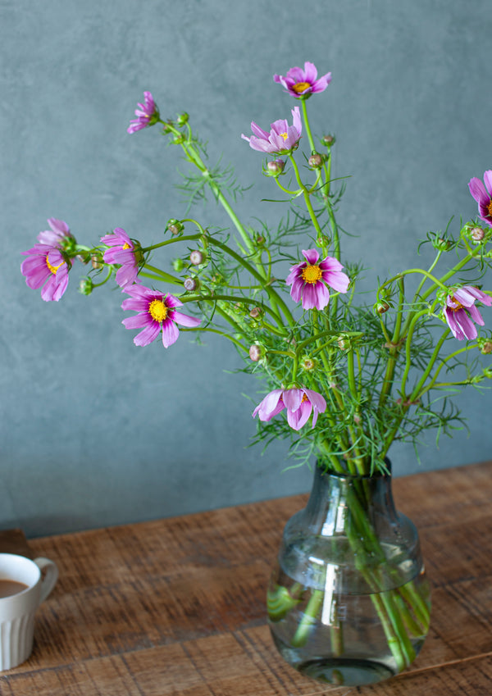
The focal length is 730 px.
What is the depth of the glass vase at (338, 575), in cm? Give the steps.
Edge pixels: (345, 475), (345, 685)
True size ≈ 22.1 cm
Size in the image = 685 - 475 = 210 px
Distance = focal length · true size / size in the image = 730 · 22.1 / 210 = 76.8 cm
